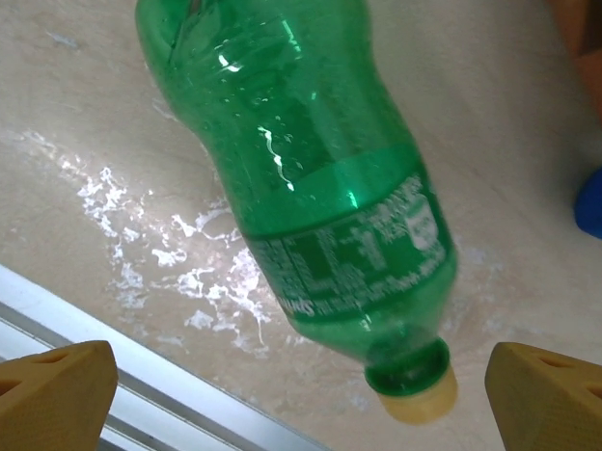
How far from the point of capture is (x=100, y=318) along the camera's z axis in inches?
6.75

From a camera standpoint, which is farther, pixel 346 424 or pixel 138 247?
pixel 346 424

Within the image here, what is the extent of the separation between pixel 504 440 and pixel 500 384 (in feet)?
0.042

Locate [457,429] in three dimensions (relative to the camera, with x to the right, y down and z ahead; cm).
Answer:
(8.0, 10.4, 19.4)

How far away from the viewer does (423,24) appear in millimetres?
136

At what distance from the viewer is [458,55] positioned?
0.140 meters

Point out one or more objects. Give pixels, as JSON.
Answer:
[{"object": "yellowish cap", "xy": [416, 399]}, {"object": "green bottle", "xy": [319, 197]}]

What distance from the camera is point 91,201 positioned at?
0.507 ft

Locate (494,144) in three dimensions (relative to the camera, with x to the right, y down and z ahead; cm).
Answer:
(7.6, -3.2, 15.0)

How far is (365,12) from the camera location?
130mm

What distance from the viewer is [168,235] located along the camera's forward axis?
0.524 ft

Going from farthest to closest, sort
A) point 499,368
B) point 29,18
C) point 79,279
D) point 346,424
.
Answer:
point 346,424 → point 79,279 → point 29,18 → point 499,368

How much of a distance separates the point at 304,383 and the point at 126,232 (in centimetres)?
10.8

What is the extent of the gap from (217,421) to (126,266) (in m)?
0.092

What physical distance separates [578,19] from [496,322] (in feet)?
0.405

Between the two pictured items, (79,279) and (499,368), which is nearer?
(499,368)

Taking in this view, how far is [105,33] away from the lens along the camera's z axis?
5.33 inches

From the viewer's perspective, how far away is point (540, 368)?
0.246ft
